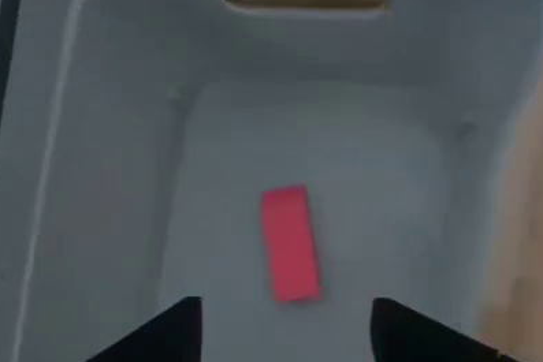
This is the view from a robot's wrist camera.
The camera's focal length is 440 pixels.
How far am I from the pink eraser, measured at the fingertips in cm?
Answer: approx 7.8 cm
